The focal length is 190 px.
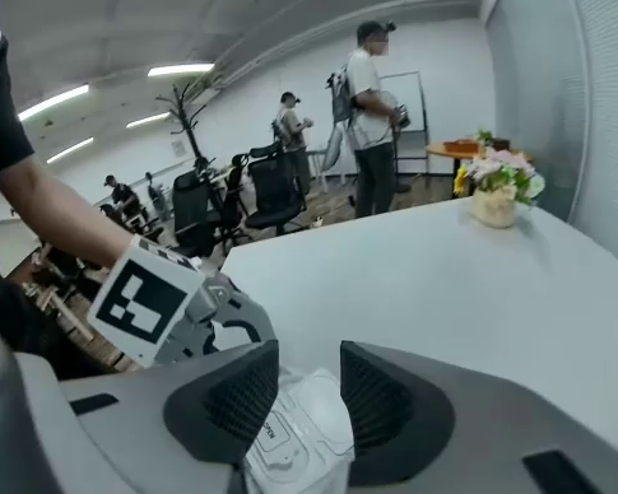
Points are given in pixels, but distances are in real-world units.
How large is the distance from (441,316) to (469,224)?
0.32m

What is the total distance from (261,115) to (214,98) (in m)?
2.04

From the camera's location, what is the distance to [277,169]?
2.06 m

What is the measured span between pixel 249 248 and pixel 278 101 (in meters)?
4.82

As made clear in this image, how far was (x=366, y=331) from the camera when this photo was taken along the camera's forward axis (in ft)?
0.87

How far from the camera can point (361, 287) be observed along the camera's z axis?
345 mm

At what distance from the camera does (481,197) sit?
39.7cm

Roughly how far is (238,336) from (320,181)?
4.29 meters

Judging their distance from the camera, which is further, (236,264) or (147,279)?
(236,264)

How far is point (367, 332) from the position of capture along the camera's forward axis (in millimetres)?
263

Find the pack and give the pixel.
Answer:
(294, 474)

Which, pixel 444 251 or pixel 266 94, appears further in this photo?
pixel 266 94

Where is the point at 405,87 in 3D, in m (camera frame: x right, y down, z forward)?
(1.558, -2.599, 2.429)

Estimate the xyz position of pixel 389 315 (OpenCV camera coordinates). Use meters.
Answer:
(0.127, 0.107, 0.282)

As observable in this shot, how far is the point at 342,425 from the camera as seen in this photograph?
0.550ft

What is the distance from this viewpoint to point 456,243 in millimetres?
377

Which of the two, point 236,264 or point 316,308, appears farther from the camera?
point 236,264

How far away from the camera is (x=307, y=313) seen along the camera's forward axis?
1.046ft
